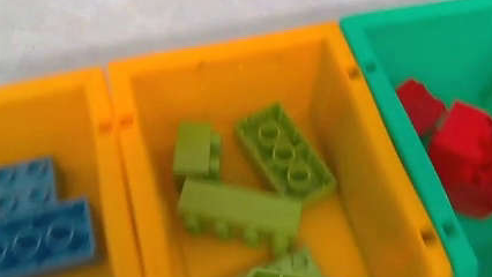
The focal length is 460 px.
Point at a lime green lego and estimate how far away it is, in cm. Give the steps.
Location: (283, 155)
Edge pixels: (252, 116), (317, 199)
Apparent size = √((317 - 252)² + (199 - 116)²) = 105 px
Actual size ≈ 6.4 cm
Depth = focal length · actual size / apparent size = 460 · 6.4 / 105 = 28.0 cm
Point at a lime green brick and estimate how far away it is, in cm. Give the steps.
Location: (260, 217)
Edge pixels: (180, 200), (297, 230)
Apparent size = √((297 - 180)² + (230 - 200)²) = 121 px
Actual size ≈ 6.2 cm
Depth = focal length · actual size / apparent size = 460 · 6.2 / 121 = 23.6 cm
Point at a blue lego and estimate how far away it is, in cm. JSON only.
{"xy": [29, 246], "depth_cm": 22.8}
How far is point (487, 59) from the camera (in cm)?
29.3
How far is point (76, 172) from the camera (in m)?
0.262
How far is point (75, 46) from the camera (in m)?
0.309
